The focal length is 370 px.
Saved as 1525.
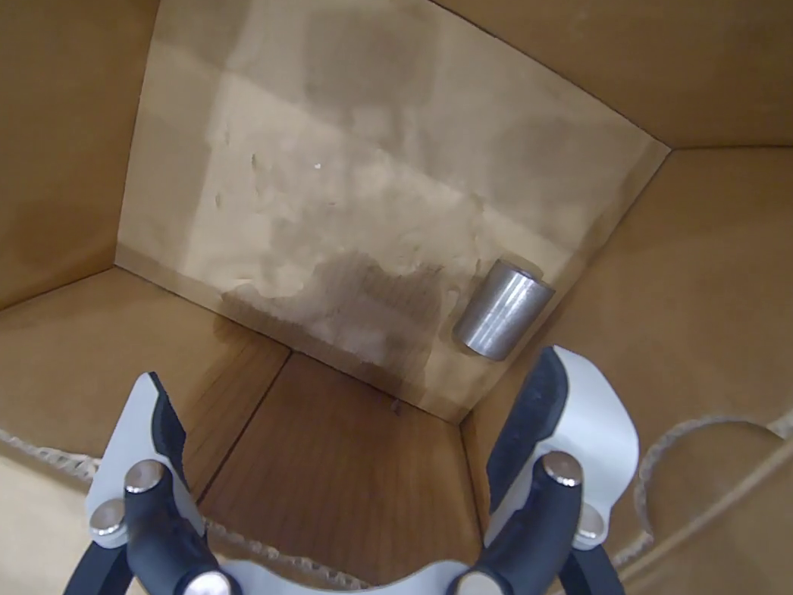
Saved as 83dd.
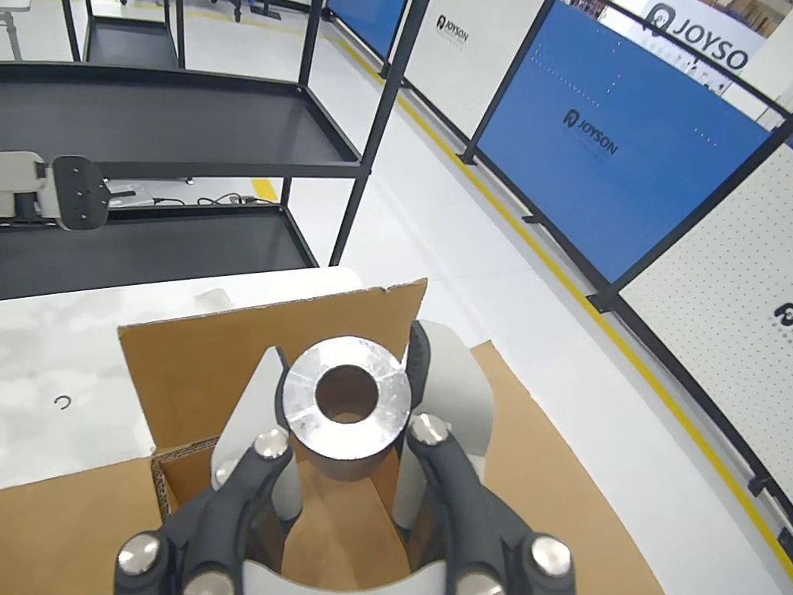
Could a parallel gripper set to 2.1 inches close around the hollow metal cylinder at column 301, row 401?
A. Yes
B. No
A. Yes
